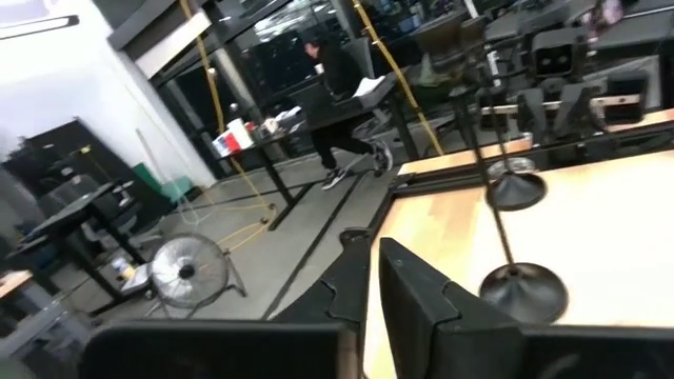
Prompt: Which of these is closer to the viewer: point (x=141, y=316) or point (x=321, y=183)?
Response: point (x=141, y=316)

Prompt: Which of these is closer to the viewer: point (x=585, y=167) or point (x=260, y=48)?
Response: point (x=585, y=167)

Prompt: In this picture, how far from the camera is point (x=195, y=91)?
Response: 4.69 meters

